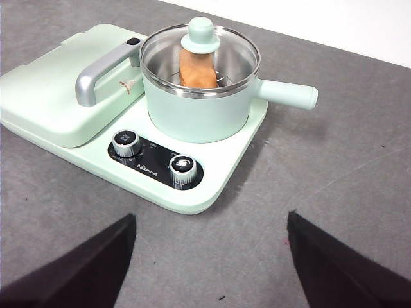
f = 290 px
Prompt: What's the planar correction from the current tool axis to the seated lid at 200,49? A rough figure will do.
Response: 13 millimeters left, then 62 millimeters up

Prompt: How far to go forward till I'm level with the seated lid at 200,49? A rough figure will do.
Response: 274 millimeters

Prompt: With respect to the gripper, is the potato at 198,68 located on the left or on the right?
Response: left

